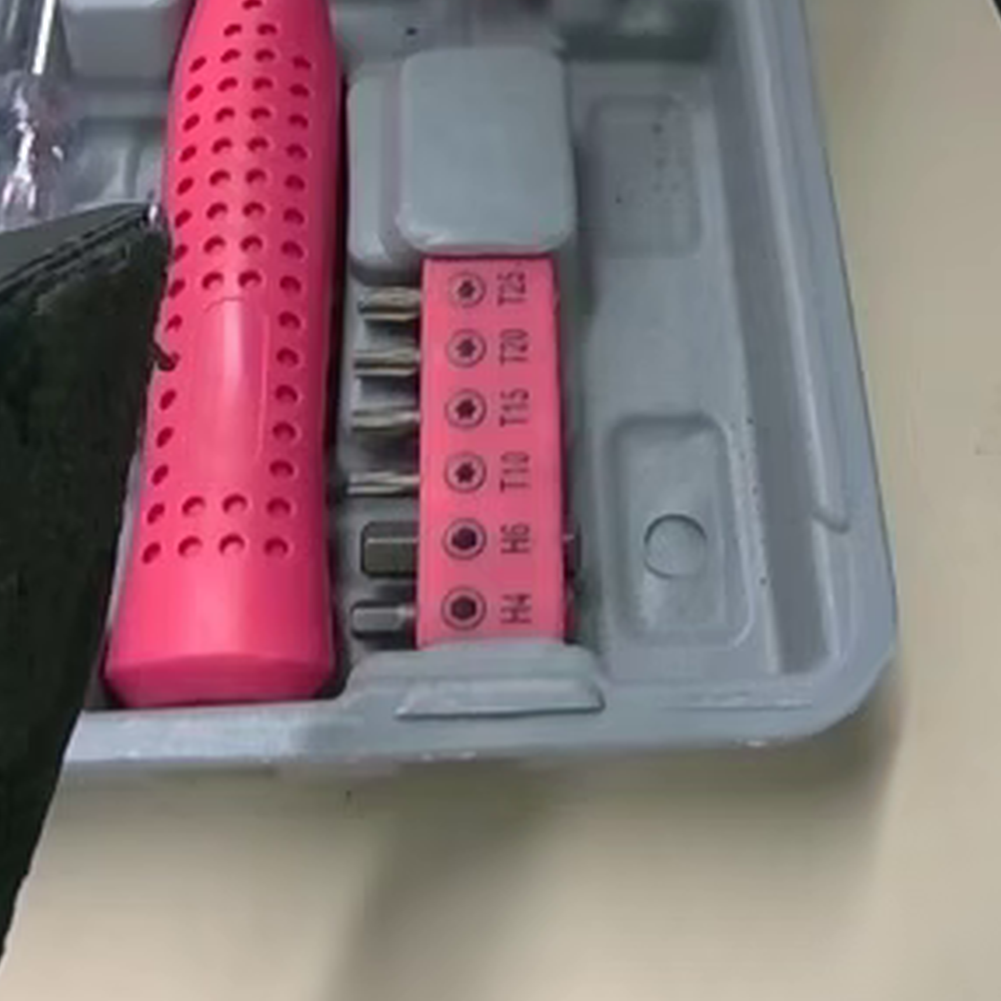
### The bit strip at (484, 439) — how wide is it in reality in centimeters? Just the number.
1.6

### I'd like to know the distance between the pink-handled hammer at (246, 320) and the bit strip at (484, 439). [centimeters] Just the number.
3.0

